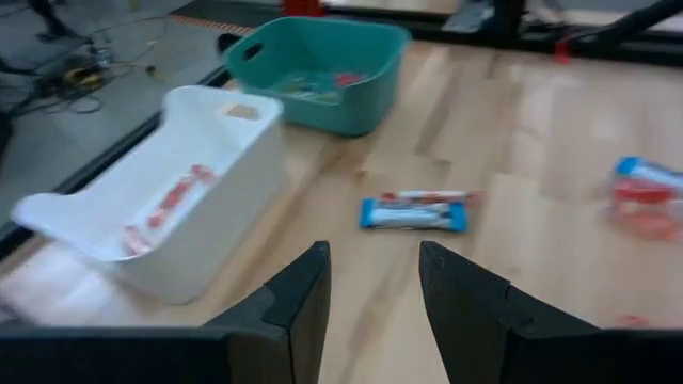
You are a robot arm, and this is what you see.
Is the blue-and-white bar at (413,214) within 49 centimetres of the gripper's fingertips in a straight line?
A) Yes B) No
A
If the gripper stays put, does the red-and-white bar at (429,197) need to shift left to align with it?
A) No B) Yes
B
